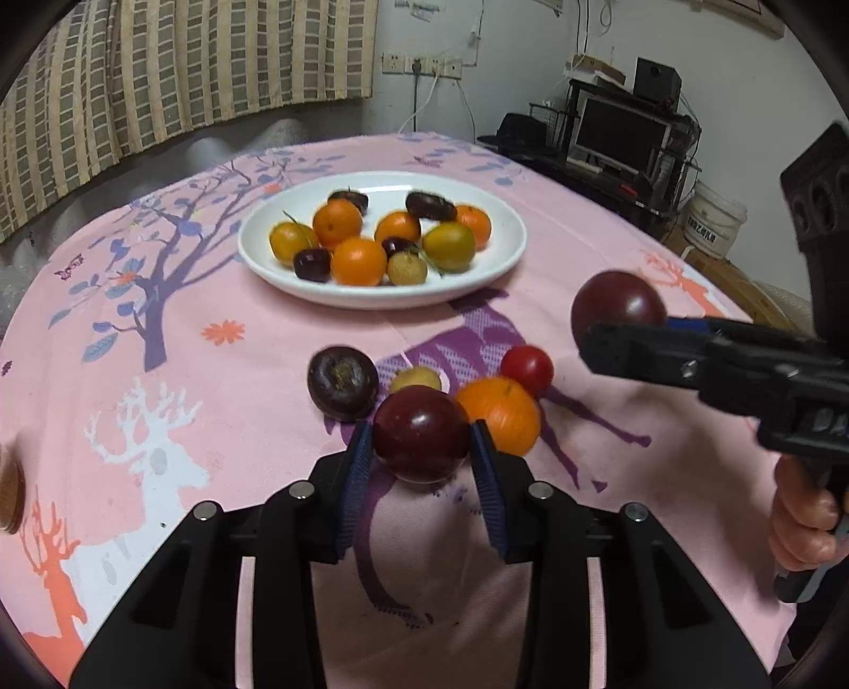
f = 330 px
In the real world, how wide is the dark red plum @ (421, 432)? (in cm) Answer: I'd estimate 3.8 cm.
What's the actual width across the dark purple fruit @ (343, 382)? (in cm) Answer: 3.6 cm or so.
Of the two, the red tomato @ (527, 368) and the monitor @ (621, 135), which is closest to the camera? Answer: The red tomato is in front.
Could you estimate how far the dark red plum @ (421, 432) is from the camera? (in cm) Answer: It's roughly 11.2 cm from the lens.
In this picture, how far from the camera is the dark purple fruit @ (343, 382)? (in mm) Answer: About 155 mm.
